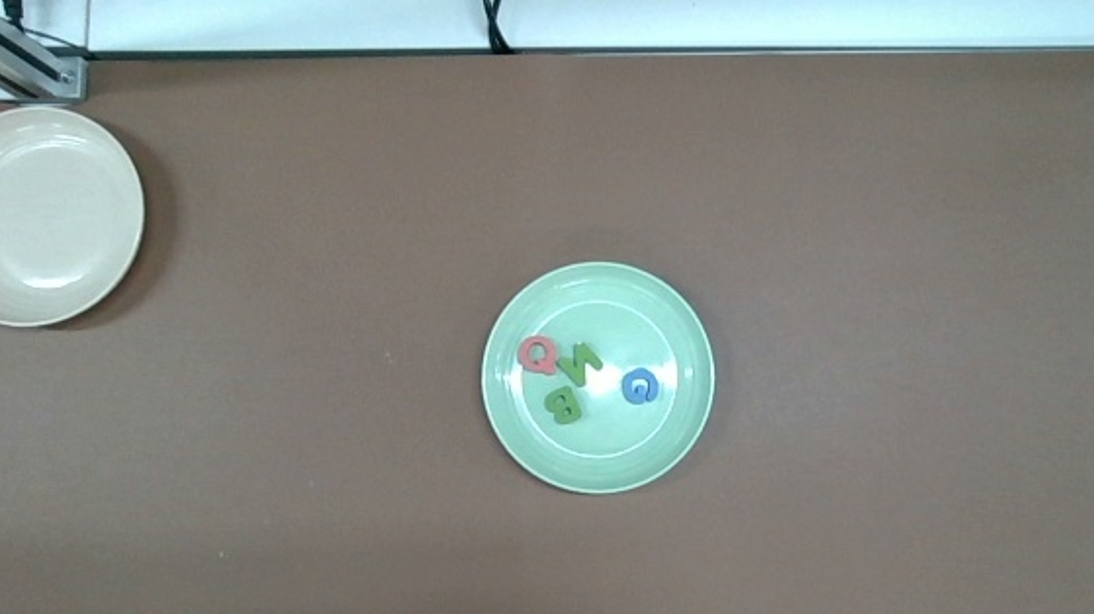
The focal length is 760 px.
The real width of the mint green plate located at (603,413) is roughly 7.8 in.
